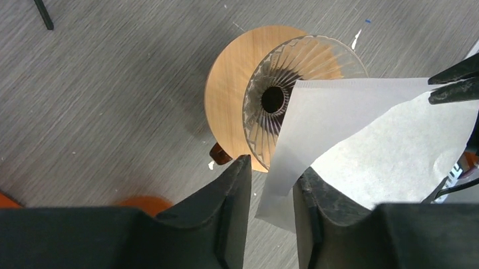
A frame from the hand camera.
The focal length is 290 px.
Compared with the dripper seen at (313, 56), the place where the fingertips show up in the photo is lower.
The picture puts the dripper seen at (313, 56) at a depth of 0.237 m.
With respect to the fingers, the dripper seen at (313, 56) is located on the right.
